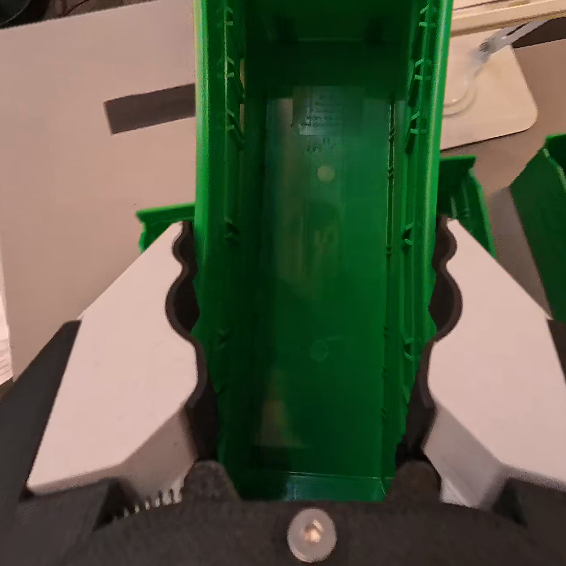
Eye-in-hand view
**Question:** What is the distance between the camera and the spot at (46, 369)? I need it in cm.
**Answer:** I'd say 8.1 centimetres.

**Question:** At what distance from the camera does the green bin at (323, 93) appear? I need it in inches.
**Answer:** Approximately 8.6 inches.

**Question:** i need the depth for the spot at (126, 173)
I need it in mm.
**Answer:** I'd estimate 490 millimetres.

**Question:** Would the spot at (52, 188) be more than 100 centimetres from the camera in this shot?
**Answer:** No

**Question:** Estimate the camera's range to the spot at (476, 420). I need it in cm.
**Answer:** Looks like 6.6 centimetres.

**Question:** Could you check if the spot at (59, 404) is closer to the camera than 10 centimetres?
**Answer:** Yes

